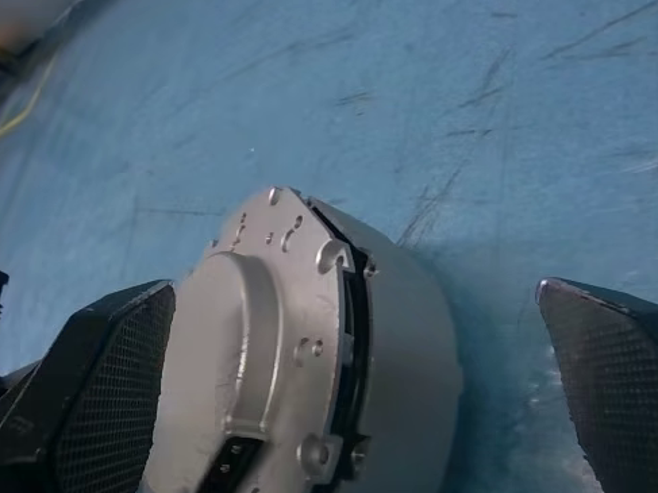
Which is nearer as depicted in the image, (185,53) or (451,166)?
(451,166)

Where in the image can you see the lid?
(233, 358)

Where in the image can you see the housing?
(410, 373)

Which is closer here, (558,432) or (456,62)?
(558,432)

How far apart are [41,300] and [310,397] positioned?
12.40 inches

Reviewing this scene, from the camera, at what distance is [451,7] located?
7.68 inches

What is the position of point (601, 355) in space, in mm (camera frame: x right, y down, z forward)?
(42, 17, 86)

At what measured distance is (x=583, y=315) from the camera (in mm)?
91

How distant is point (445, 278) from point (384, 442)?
0.194 ft

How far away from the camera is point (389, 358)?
0.322ft

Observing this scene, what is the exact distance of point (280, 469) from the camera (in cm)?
9.9

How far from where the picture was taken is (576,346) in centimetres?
9.4

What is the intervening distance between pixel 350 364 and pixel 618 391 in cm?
4.2

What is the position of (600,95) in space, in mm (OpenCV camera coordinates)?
(70, -39, 142)

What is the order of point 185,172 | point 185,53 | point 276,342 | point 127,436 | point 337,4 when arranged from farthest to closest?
point 185,53 → point 185,172 → point 337,4 → point 276,342 → point 127,436

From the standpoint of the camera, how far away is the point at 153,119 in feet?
1.14

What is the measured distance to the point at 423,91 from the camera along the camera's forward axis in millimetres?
187

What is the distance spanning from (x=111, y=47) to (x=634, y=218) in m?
0.50

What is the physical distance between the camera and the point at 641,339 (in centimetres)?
7.6
